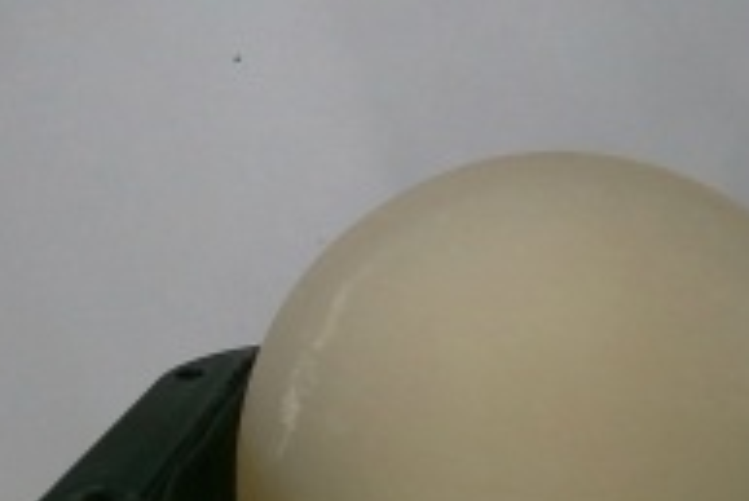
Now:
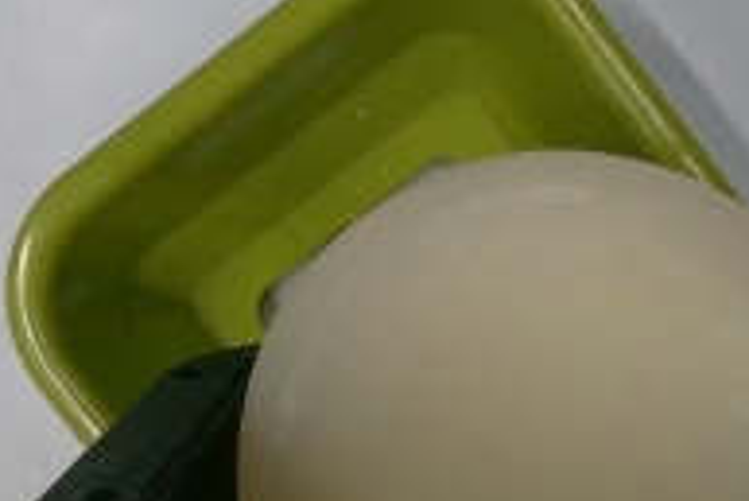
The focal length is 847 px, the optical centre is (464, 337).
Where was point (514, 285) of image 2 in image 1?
moved
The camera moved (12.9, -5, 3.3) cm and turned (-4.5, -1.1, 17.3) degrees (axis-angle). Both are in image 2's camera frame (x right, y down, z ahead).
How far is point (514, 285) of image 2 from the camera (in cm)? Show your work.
Match in image 1: it moved, so can't triangulate
Depth by eye ≈ 7.3 cm
